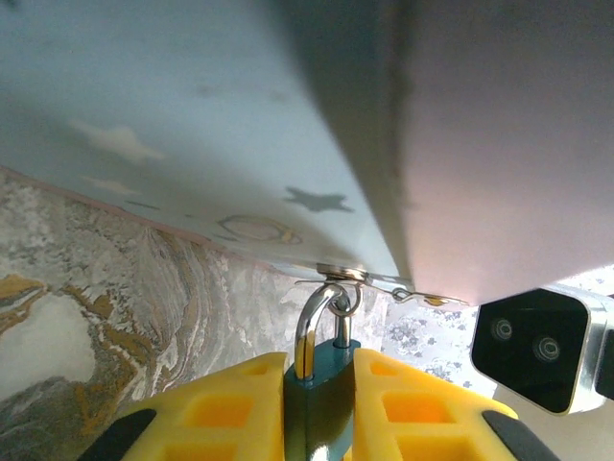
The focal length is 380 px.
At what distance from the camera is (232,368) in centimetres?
7.9

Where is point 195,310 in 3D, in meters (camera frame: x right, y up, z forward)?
(-0.033, -0.023, 0.108)

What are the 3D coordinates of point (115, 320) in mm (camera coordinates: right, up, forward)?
(-42, -19, 80)

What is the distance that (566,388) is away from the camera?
127 mm

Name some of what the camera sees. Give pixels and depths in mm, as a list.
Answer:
- tiny teal padlock [320,388]: 81 mm

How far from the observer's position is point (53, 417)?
6.9cm

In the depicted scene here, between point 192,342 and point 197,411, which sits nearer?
point 197,411

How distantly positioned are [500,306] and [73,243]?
15.2 centimetres

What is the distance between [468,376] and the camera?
62.2 centimetres

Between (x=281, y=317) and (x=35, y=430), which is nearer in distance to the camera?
(x=35, y=430)

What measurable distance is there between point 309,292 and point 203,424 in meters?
0.138

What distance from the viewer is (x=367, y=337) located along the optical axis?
17.47 inches

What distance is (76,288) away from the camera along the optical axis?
0.070 metres

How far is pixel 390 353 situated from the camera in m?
0.663

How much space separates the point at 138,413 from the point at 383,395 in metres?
0.042

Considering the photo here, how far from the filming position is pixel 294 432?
82mm

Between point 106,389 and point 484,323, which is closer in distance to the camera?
point 106,389

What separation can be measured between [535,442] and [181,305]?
0.274ft
